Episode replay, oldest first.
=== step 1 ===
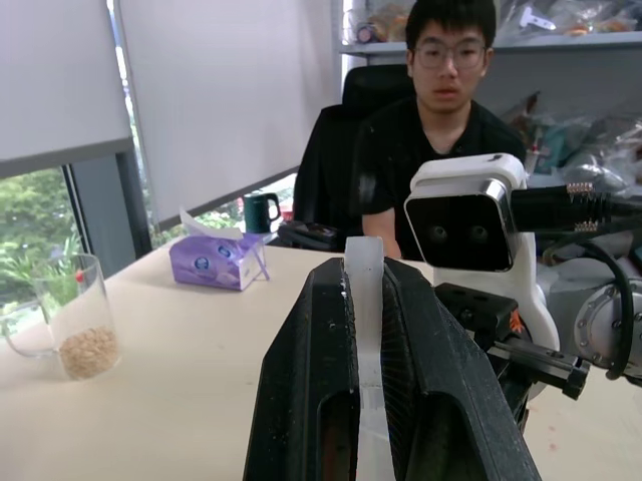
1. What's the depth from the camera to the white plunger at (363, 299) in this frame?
roughly 9.2 centimetres
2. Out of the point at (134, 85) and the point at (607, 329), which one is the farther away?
the point at (134, 85)
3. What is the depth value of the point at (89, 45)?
roughly 78.3 centimetres
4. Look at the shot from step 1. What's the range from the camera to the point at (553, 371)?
roughly 14.1 centimetres
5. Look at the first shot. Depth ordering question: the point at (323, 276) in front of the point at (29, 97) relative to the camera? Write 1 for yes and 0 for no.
1
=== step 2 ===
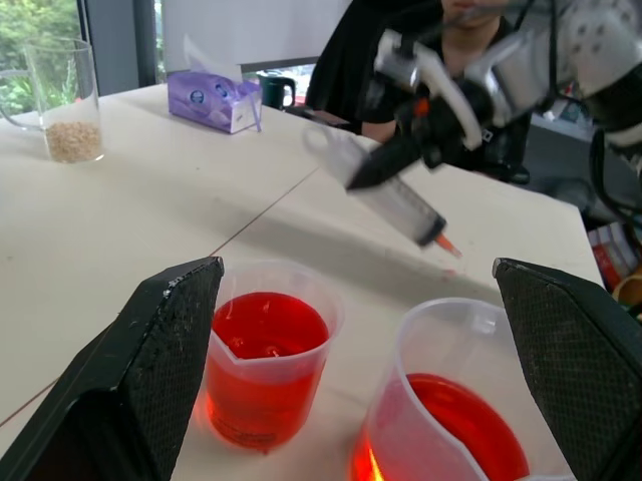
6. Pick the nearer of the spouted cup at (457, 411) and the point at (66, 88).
the spouted cup at (457, 411)
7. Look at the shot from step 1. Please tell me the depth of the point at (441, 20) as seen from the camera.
roughly 81.3 centimetres
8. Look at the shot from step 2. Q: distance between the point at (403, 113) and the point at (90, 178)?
roughly 34.0 centimetres
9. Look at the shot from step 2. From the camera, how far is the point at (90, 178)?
roughly 43.3 centimetres
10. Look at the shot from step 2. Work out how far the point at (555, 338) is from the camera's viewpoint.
roughly 7.5 centimetres
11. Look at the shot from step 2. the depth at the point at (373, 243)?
roughly 42.5 centimetres
